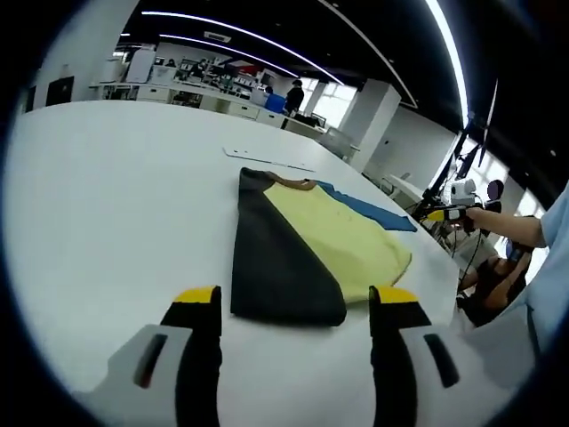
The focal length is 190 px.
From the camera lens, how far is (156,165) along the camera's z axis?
0.834 feet

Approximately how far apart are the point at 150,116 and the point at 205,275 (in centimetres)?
61.0

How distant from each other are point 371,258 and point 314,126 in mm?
2889

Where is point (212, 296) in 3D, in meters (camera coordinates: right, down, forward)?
(-0.045, 0.049, 0.090)

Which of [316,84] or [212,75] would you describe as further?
[316,84]

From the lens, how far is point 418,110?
12.520 feet

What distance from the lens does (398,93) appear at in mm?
3526

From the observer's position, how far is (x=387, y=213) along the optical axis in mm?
558

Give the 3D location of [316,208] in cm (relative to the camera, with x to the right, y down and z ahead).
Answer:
(4.3, 0.0, 35.7)

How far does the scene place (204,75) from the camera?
3.889 metres

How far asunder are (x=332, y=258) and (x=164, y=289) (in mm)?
199

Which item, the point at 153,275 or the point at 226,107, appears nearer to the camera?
the point at 153,275

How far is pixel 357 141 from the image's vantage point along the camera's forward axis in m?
3.965

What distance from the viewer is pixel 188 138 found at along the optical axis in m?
0.403

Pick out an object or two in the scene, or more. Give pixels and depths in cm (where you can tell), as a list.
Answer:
- black panel [276, 267]: 18.4 cm
- garment [311, 245]: 24.6 cm
- blue template sheet [369, 212]: 48.9 cm
- white table [106, 196]

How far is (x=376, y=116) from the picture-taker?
11.953ft

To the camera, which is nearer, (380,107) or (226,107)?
(226,107)

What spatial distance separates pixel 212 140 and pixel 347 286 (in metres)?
0.468
